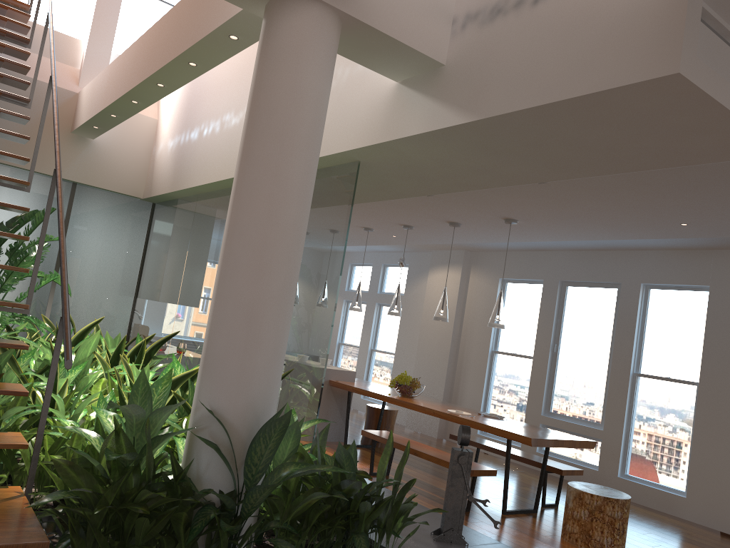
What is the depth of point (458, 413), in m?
5.851
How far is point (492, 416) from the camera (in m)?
6.061
